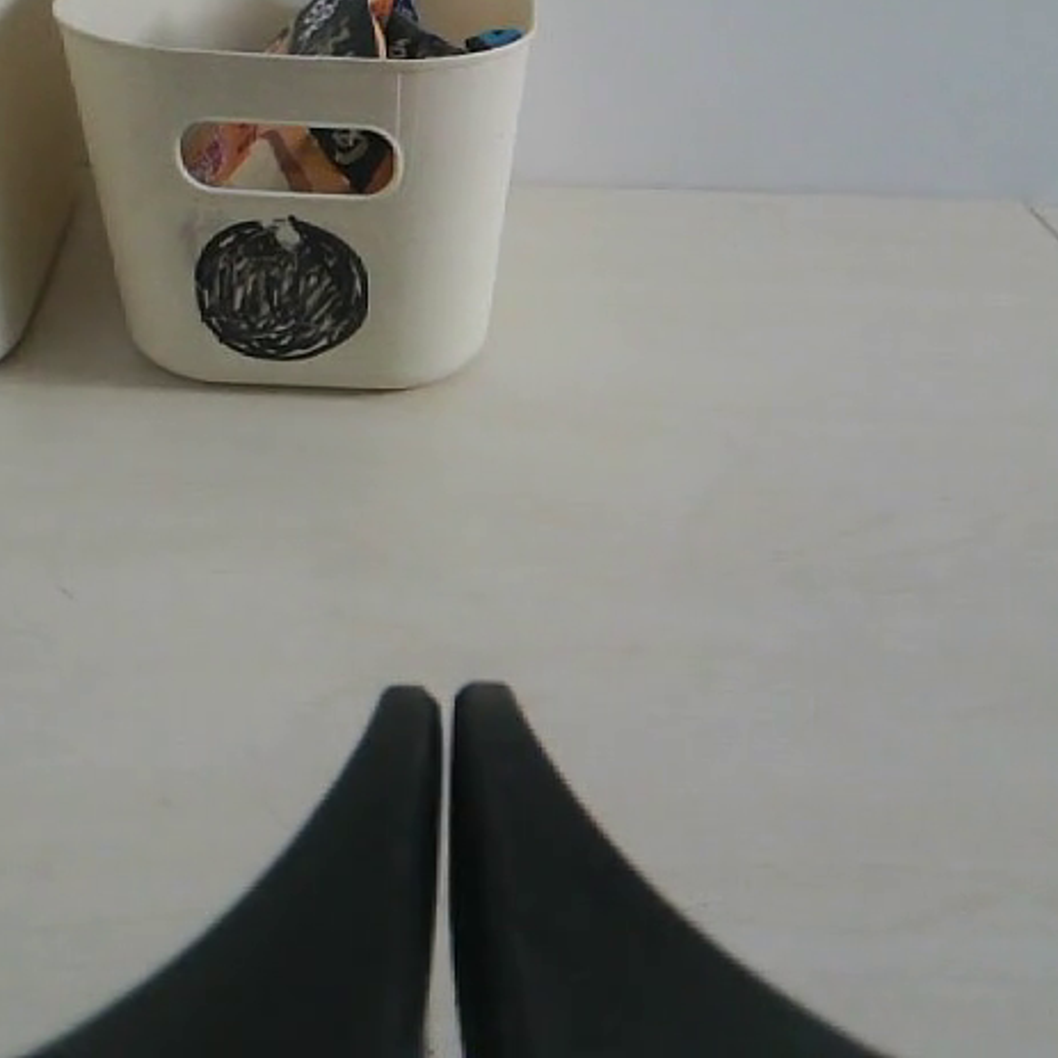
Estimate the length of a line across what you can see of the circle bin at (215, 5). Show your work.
Real size ≈ 15.8 cm
Edge pixels: (94, 174), (510, 174)
Apparent size = 510 - 94 = 416 px
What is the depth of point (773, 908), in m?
0.29
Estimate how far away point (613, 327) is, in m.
0.53
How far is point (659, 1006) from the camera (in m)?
0.06
